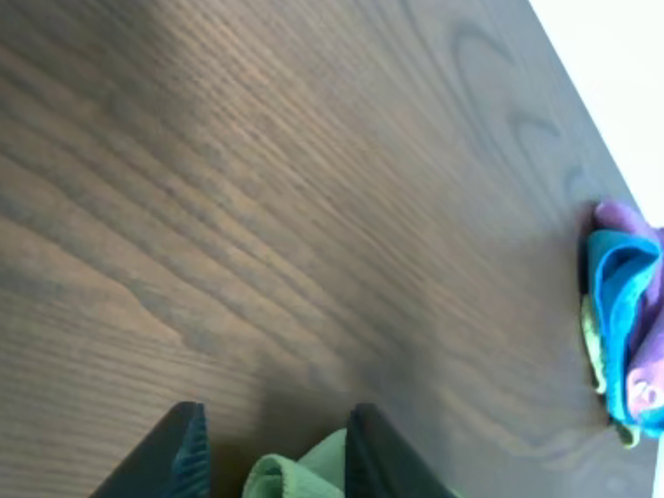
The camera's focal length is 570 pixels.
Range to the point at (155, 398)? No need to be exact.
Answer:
Depth: 0.22 metres.
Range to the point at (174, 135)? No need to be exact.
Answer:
Depth: 0.22 metres.
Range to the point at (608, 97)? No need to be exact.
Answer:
Depth: 0.62 metres.
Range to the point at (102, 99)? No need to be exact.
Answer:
Depth: 0.19 metres.
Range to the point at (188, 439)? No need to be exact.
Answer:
Depth: 0.08 metres.
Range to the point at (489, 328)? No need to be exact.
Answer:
Depth: 0.45 metres.
